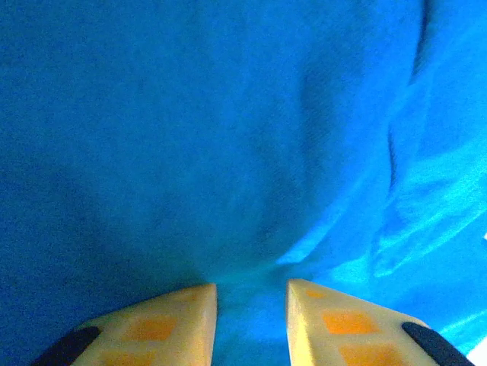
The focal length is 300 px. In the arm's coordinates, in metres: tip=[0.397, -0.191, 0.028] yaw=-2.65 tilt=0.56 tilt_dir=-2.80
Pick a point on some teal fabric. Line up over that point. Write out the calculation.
Teal fabric: at (247, 145)
Where the gripper would land: (244, 288)
Gap right in the picture ≈ 0.003 m
Gap up in the picture ≈ 0.048 m
Picture right, in the arm's axes = (cos(yaw), sin(yaw)) = (cos(-2.65), sin(-2.65)) = (-0.882, -0.472)
Picture up, in the arm's axes = (-sin(yaw), cos(yaw)) = (0.472, -0.882)
Move = gap right * picture right + gap up * picture up = 0.003 * (-0.882, -0.472) + 0.048 * (0.472, -0.882) = (0.020, -0.044) m
New position = tip + move = (0.397, -0.191) + (0.020, -0.044) = (0.417, -0.235) m
Length of the move = sqrt(0.020^2 + (-0.044)^2) = 0.048 m
Already lined up (within 0.02 m)? 0.048 >= 0.02, so no
